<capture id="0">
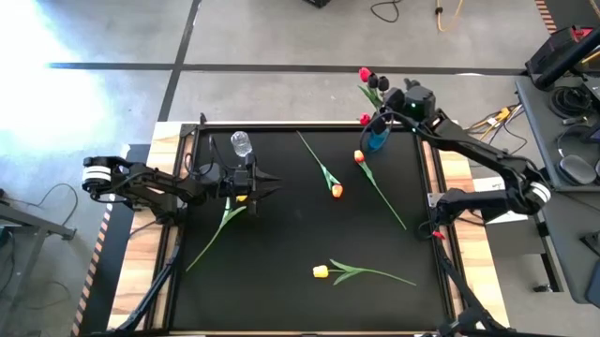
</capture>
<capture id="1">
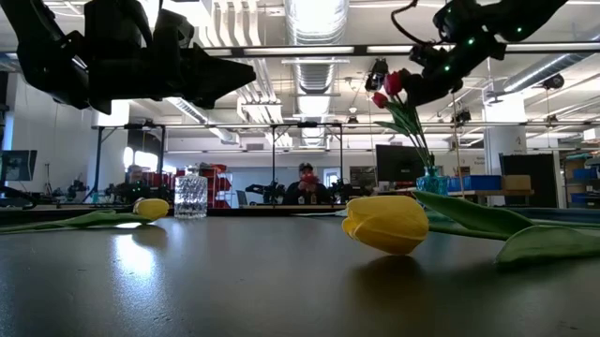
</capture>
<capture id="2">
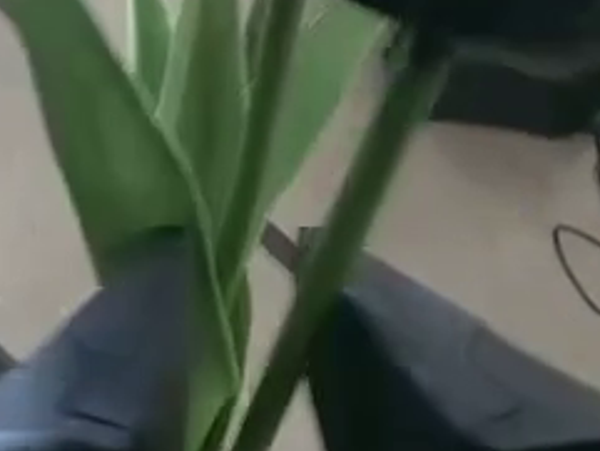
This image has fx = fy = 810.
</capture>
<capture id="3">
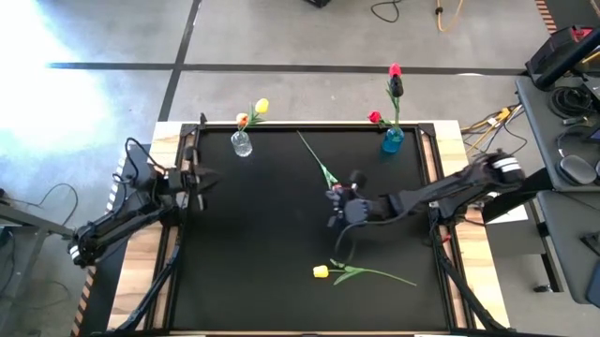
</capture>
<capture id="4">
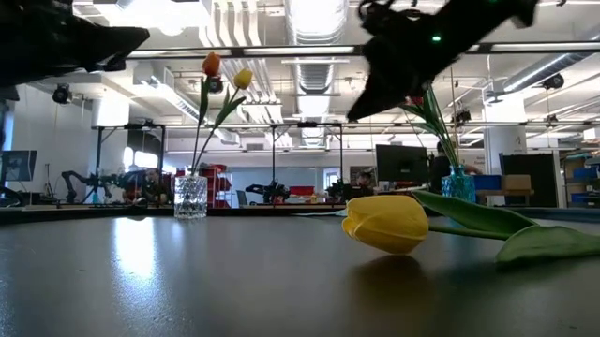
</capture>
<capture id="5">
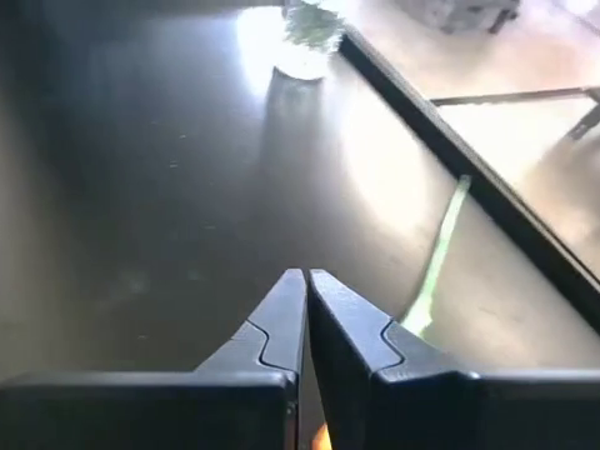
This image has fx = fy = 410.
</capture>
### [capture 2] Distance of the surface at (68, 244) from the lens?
about 1410 mm

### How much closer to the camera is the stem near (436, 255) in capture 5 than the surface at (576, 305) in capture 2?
1657 mm

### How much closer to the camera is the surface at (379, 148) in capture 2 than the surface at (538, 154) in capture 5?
2156 mm

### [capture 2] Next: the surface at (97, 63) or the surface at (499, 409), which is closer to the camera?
the surface at (499, 409)

